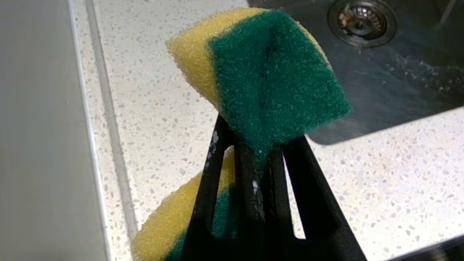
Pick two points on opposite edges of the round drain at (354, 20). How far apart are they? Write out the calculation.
True size: about 11.3 cm
Edge pixels: (328, 20), (395, 20)
Size in pixels = 395 - 328 = 67 px
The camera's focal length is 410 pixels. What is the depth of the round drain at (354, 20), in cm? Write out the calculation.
Depth = focal length * true size / size in pixels = 410 * 11.3 / 67 = 69.1 cm
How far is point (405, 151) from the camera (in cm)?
33.0
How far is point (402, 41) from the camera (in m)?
0.66
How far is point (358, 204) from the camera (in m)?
0.31
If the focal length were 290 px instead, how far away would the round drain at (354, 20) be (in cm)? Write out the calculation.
Depth = focal length * true size / size in pixels = 290 * 11.3 / 67 = 48.9 cm
